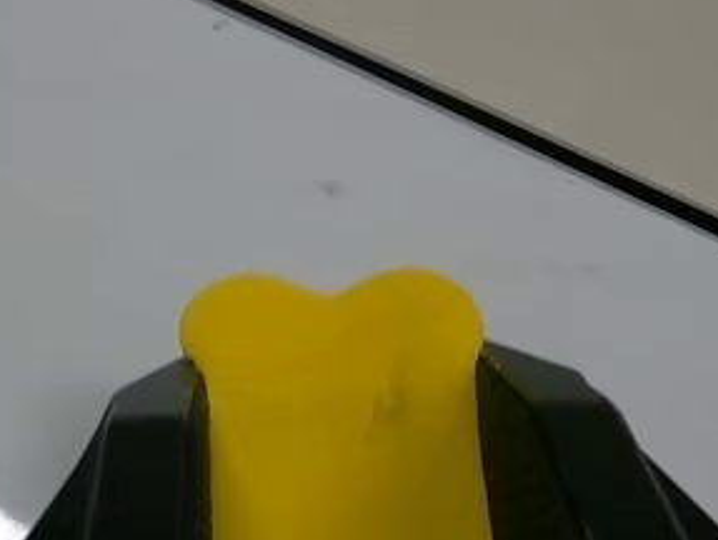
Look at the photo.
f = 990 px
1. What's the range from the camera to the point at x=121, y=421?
Close to 8.0 centimeters.
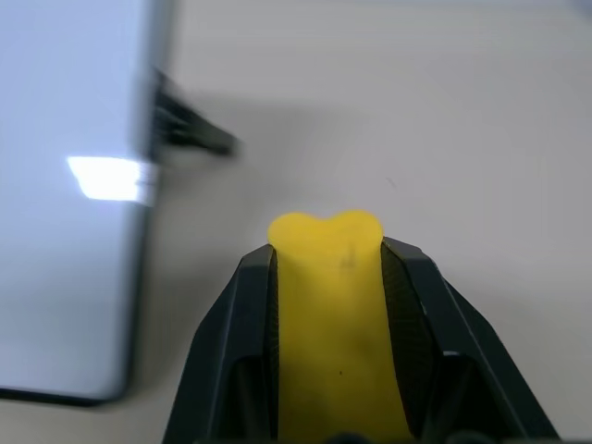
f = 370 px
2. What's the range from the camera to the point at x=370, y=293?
Close to 9.0 centimeters.
